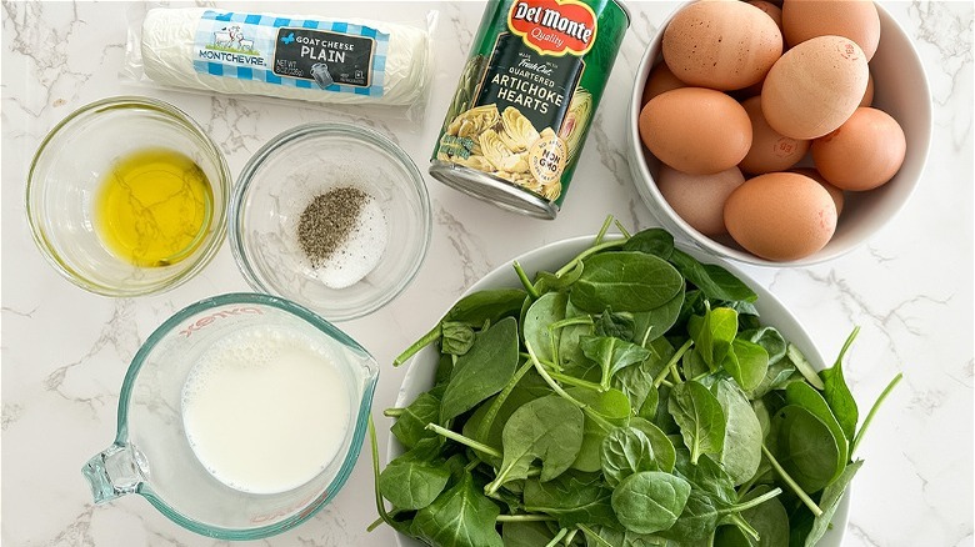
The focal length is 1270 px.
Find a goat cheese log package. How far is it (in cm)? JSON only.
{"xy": [284, 55], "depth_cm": 68.6}
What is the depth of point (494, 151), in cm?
63.7
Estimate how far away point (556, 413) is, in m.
0.590
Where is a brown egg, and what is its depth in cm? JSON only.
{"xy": [695, 130], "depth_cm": 62.7}
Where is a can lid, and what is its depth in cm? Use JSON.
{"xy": [493, 190], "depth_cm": 67.4}
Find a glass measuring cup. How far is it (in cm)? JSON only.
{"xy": [168, 441], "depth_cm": 66.0}
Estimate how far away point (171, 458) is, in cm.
65.9
